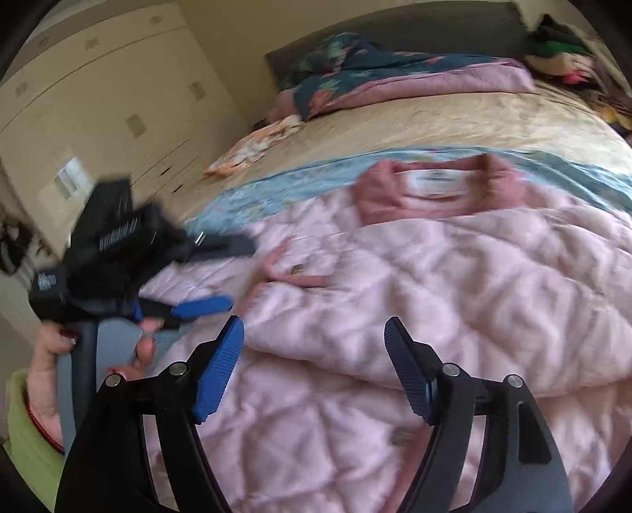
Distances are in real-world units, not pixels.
The distance from the point at x=405, y=359 to the point at x=424, y=321 is 6.4 centimetres.
The z-distance from the camera to the point at x=311, y=68 is 109.7 centimetres.
The point at x=316, y=448 lies at roughly 13.2 centimetres from the camera.
The point at x=193, y=118 appears at a camera distance of 190.5 centimetres.
Measured from the camera, the closer of the point at x=405, y=359 and the point at x=361, y=461 is the point at x=405, y=359.
The range from the camera to the point at x=292, y=292 is 19.8 centimetres.
